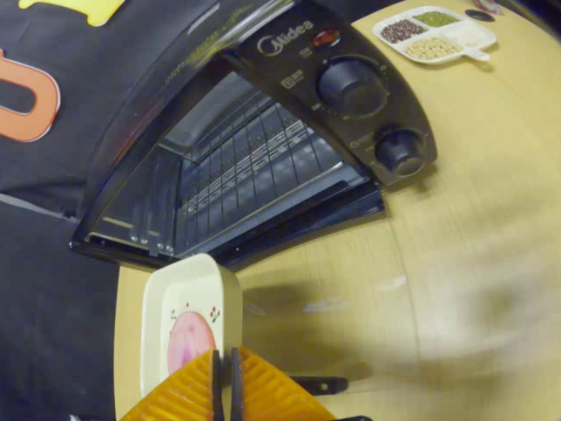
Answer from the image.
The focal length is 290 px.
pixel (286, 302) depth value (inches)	11.2
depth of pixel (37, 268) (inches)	28.1
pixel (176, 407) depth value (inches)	2.9
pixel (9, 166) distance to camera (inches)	22.7
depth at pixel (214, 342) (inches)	5.6
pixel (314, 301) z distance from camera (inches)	10.5
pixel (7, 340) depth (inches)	20.3
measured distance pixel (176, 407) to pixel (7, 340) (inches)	42.5
